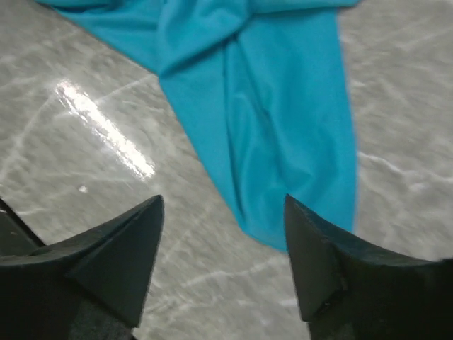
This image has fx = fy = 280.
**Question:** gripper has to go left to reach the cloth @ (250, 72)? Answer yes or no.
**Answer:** no

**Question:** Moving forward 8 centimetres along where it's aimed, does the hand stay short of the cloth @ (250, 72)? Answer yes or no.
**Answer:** yes

